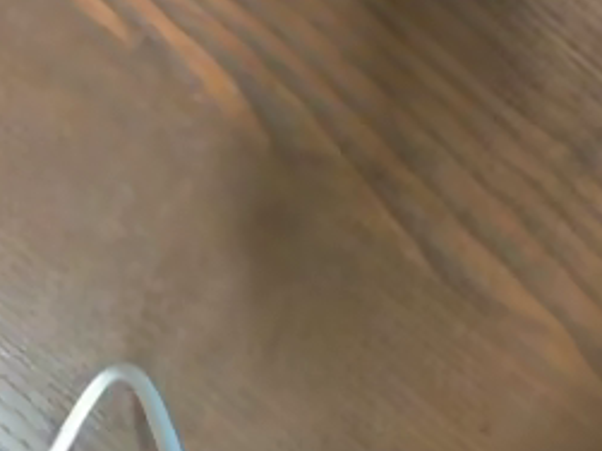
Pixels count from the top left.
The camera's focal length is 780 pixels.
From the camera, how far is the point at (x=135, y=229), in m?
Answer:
Approximately 0.269 metres.
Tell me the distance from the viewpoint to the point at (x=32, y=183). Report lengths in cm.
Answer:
That's 26.2 centimetres.
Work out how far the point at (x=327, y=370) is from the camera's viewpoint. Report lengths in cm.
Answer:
28.0 centimetres or so.
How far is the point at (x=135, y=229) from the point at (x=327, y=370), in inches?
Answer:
3.3 inches
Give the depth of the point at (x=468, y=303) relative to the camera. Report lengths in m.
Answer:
That's 0.294 metres.
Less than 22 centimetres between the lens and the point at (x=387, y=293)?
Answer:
No
